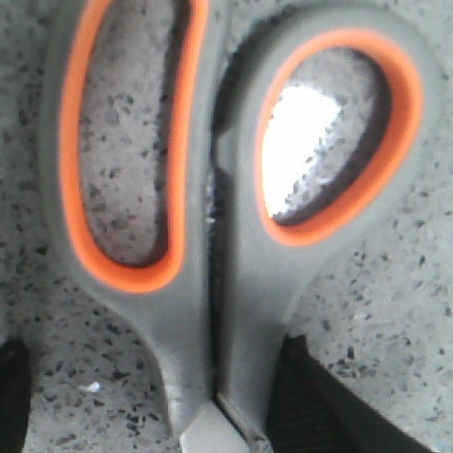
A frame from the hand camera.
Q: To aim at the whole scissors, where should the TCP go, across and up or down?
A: 2.5 centimeters to the right and 2.9 centimeters up should do it.
